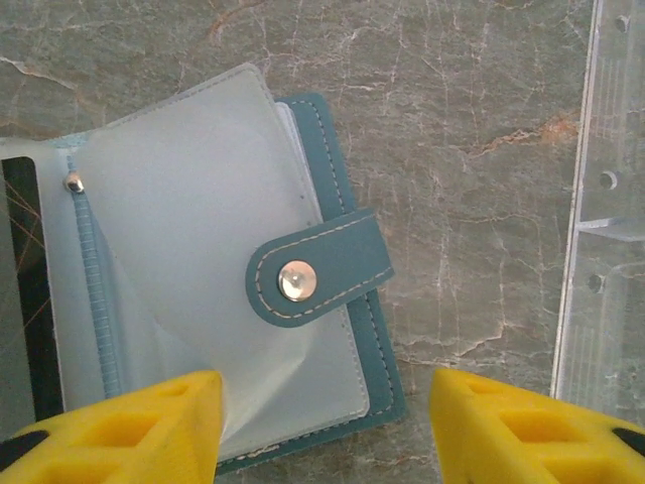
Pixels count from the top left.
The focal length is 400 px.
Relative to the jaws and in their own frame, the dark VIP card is 0.079 metres left, 0.044 metres up and 0.028 metres forward.
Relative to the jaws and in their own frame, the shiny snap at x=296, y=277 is 0.007 metres left, 0.023 metres up and 0.012 metres forward.
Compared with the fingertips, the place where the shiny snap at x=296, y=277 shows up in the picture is higher.
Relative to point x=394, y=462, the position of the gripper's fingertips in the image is higher.
